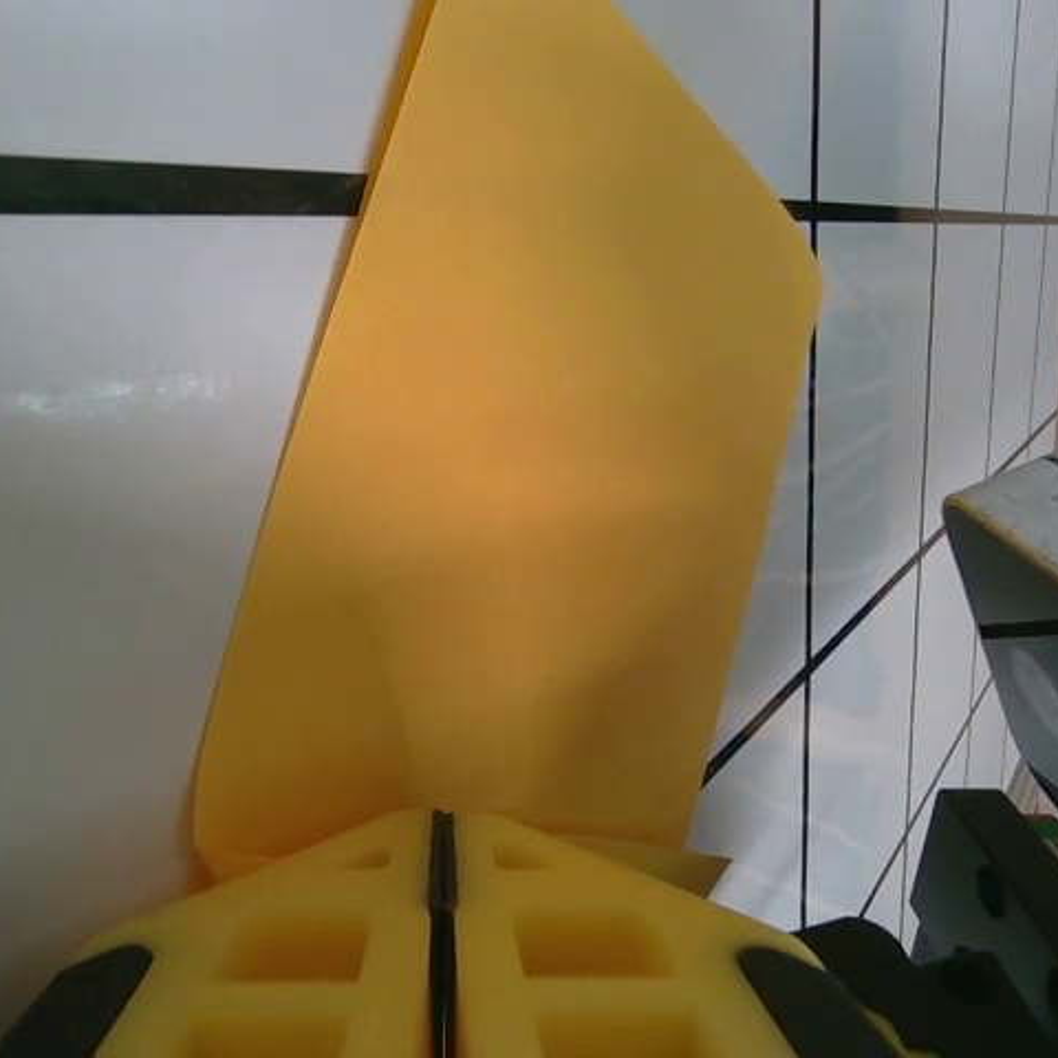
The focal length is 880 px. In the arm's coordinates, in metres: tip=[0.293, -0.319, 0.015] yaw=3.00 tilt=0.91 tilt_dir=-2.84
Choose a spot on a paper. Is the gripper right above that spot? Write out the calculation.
Paper: pixel (494, 596)
Spot straight below the gripper: (395, 832)
Error right in the image ≈ 0.017 m
Error up in the image ≈ 0.025 m
Image right, in the arm's axes = (cos(yaw), sin(yaw)) = (cos(3.00), sin(3.00)) = (-0.990, 0.141)
Image up, in the arm's axes = (-sin(yaw), cos(yaw)) = (-0.141, -0.990)
Move = error right · image right + error up · image up = 0.017 · (-0.990, 0.141) + 0.025 · (-0.141, -0.990) = (-0.020, -0.022) m
New position = tip + move = (0.293, -0.319) + (-0.020, -0.022) = (0.273, -0.341) m
Distance to move = √((-0.020)² + (-0.022)²) = 0.030 m
Lined up (within 0.02 m)? 0.030 ≥ 0.02, so no
